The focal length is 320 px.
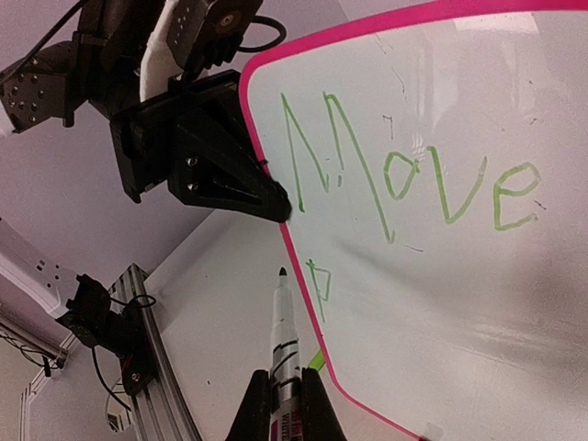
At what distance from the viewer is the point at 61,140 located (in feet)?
1.518

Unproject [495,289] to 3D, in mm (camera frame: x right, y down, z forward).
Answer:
(76, 25, 97)

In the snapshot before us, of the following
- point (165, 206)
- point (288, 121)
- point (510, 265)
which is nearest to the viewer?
point (510, 265)

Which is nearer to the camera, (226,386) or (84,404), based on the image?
(226,386)

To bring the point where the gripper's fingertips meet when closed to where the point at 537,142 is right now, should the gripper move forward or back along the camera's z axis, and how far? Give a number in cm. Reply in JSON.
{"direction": "back", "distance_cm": 2.8}

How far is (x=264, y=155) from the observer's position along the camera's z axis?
16.3 centimetres

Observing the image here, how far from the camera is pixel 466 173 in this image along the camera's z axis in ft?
0.289

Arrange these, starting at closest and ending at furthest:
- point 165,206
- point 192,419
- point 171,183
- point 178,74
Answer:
point 178,74
point 171,183
point 192,419
point 165,206

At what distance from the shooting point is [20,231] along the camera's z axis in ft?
1.541

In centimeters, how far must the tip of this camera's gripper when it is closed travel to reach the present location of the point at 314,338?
26.1

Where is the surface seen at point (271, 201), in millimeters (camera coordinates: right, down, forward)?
(-8, -10, 168)

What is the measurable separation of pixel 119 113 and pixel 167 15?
0.061 m

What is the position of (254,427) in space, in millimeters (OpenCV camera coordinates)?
(-8, 48, 63)

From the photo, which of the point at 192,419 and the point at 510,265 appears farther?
the point at 192,419

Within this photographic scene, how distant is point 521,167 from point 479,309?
0.201 feet

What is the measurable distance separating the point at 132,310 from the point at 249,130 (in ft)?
1.640

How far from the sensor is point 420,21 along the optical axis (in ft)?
0.238

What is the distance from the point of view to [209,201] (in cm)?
19.6

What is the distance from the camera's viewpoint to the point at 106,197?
0.548m

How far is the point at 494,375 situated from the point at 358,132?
0.412 feet

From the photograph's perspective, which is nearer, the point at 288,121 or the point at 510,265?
the point at 510,265

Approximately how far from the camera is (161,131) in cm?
15.8

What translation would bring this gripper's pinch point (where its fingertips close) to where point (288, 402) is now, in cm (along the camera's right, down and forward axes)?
(-0.2, 0.0, -1.5)

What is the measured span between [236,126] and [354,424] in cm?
15.4

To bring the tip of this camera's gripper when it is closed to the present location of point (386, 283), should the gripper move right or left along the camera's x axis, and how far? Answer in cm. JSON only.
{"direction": "right", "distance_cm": 4.4}

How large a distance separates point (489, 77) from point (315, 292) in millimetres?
158

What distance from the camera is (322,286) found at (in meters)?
0.187
